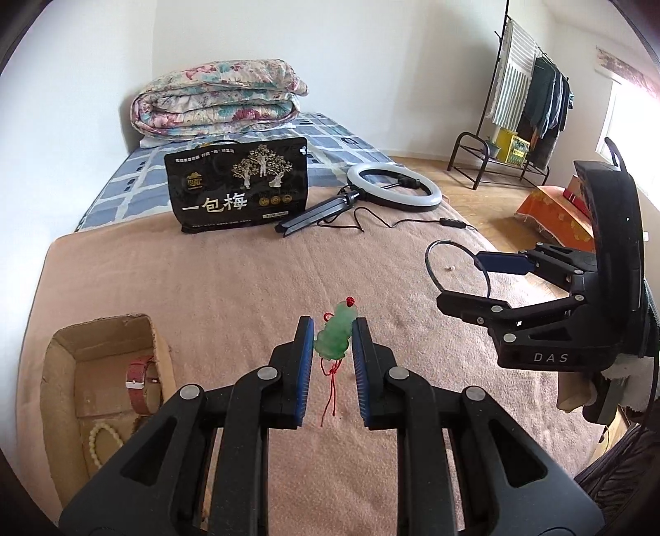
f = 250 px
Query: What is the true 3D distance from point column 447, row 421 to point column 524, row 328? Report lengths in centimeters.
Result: approximately 9.5 cm
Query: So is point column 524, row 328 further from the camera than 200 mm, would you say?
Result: nope
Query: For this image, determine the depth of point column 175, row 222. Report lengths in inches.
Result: approximately 16.2 in
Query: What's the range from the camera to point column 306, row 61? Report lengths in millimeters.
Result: approximately 1150 mm
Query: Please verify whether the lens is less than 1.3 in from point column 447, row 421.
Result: nope
